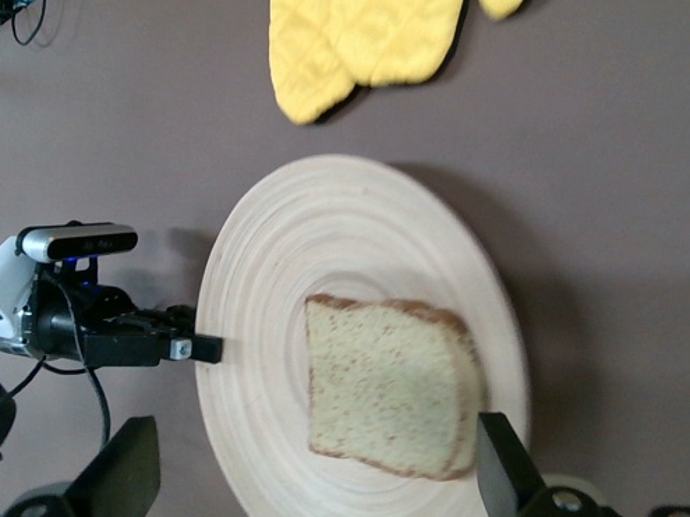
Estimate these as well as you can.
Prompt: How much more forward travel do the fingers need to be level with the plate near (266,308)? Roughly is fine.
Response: about 28 cm

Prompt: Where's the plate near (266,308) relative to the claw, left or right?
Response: left

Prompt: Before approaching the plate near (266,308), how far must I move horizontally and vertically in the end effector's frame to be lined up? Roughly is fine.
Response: left 6 cm / down 4 cm

